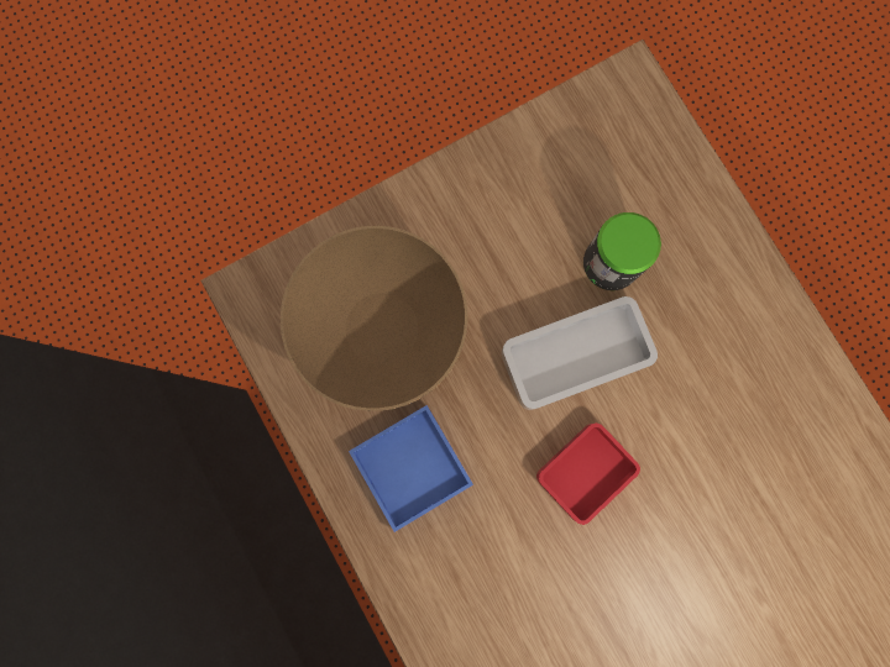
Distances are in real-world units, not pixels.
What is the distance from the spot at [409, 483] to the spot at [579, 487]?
around 211 millimetres
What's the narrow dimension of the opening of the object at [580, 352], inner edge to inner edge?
around 74 millimetres
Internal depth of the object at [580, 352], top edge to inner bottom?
around 34 millimetres
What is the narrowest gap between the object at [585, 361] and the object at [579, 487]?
around 41 millimetres
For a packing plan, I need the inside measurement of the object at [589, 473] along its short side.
around 73 millimetres
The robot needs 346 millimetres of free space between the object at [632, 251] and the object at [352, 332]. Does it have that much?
no
